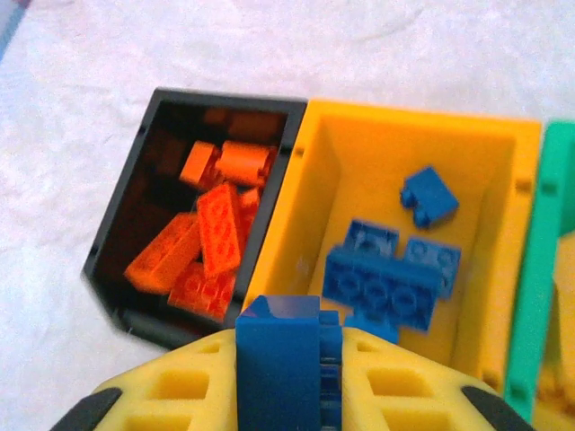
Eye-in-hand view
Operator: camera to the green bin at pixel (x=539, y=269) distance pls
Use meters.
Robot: Approx. 0.149 meters
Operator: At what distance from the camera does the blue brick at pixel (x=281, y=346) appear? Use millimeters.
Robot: Approx. 75 millimeters
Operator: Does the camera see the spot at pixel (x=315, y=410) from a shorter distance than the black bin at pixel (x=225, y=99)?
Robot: Yes
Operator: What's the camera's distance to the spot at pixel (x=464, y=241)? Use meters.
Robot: Approx. 0.230 meters
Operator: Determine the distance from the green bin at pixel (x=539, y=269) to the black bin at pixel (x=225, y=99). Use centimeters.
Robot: Approx. 19.8 centimeters
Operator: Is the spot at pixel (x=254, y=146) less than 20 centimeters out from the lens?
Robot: No
